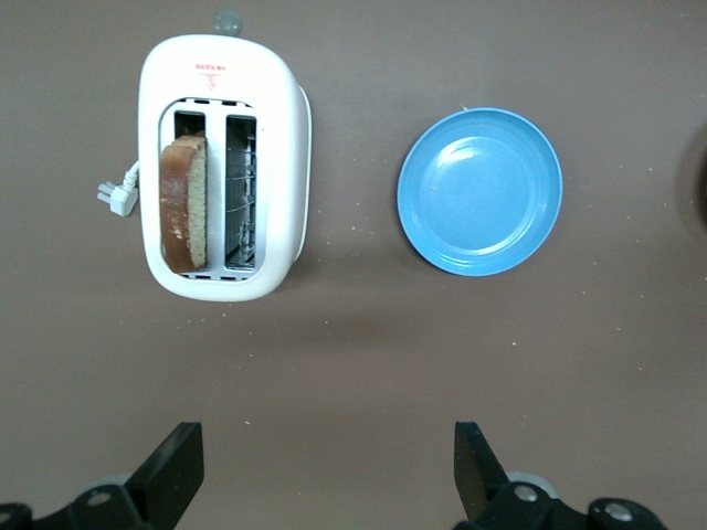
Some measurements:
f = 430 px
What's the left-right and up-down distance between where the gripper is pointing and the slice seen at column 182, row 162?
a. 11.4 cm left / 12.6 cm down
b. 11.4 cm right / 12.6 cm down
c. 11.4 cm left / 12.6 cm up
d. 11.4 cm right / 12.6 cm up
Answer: c
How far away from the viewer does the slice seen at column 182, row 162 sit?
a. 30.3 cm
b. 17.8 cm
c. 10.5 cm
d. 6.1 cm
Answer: a
